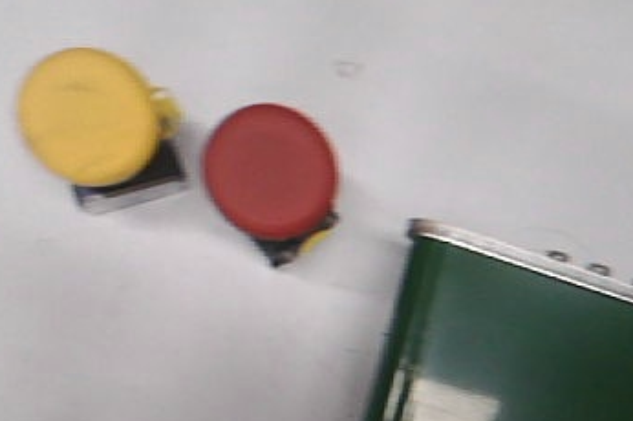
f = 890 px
How much is the width of the red button at (271, 176) (centimetres)?
About 3.8 cm.
please estimate depth for the red button at (271, 176)
Use centimetres.
About 25.2 cm.
